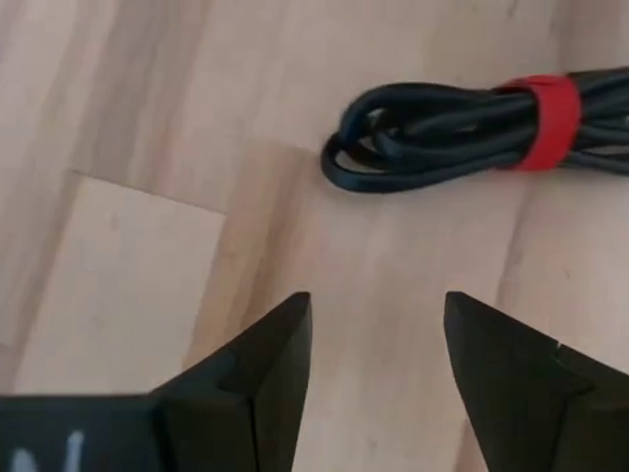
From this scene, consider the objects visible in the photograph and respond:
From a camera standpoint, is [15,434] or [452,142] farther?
[452,142]

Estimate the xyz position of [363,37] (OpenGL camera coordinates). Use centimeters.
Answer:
(1.6, 6.3, -13.3)

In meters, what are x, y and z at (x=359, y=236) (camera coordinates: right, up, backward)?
(0.014, 0.000, -0.131)

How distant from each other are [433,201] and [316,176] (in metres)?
0.038

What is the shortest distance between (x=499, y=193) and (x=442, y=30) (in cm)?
5.7

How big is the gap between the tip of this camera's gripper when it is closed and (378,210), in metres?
0.037

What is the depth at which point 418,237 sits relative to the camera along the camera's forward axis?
0.134 metres

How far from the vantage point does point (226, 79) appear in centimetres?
12.7

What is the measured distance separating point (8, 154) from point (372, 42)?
10.9 cm

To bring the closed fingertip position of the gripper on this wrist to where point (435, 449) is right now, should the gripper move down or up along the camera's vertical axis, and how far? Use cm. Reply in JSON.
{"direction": "down", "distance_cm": 4.8}

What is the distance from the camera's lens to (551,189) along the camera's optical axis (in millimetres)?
140

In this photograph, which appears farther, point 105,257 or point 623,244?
point 623,244

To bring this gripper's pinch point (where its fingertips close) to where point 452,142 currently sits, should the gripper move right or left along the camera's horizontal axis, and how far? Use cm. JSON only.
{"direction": "right", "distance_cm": 2.1}

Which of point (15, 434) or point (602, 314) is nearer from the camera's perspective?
point (15, 434)

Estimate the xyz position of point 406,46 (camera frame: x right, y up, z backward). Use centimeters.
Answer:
(3.0, 6.1, -13.5)

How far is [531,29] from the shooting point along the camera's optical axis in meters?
0.141

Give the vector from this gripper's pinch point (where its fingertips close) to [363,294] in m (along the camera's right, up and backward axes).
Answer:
(-0.002, 0.002, -0.022)

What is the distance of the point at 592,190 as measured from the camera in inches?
5.60

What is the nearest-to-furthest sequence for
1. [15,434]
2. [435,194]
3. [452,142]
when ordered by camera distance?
[15,434] < [452,142] < [435,194]

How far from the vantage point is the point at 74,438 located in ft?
0.122

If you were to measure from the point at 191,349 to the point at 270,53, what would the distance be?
9.1 centimetres

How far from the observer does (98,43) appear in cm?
12.3

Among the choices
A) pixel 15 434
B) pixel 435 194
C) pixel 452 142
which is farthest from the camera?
pixel 435 194

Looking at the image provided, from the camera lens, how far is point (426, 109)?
11.3 cm

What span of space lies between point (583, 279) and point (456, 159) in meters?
0.070

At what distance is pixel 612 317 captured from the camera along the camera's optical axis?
142mm

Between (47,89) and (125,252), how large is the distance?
4.9 cm
